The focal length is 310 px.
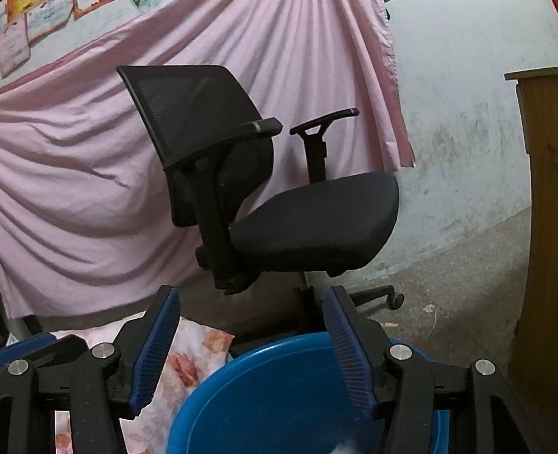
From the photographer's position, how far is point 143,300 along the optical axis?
1.09 metres

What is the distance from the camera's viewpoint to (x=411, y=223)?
1.21 m

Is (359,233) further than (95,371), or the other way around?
(359,233)

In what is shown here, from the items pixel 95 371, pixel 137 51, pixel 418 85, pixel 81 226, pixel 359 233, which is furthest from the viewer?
pixel 418 85

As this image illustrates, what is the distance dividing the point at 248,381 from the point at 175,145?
0.51 metres

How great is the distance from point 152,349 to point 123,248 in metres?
1.06

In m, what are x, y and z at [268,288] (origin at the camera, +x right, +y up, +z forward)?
(-0.040, -0.241, 1.187)

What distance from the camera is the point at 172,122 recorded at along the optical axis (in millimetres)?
642

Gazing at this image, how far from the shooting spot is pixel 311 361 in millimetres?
350

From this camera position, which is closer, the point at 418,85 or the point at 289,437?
the point at 289,437

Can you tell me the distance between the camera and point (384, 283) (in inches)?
46.91

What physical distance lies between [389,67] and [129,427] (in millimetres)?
1101

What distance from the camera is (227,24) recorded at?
0.89 metres

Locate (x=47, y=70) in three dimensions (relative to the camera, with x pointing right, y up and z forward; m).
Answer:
(-0.862, 0.587, 0.794)

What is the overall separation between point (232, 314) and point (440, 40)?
1.49 m

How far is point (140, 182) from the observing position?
964mm

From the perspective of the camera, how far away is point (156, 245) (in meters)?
1.02

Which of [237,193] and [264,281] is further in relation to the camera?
[264,281]

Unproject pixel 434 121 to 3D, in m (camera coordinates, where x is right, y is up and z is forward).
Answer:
(0.664, 0.429, 1.112)

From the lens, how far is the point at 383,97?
0.93m

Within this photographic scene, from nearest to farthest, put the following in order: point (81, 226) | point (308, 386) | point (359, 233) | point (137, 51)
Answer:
point (308, 386), point (359, 233), point (137, 51), point (81, 226)

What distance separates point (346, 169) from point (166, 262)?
2.415ft

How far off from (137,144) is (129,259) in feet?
1.36
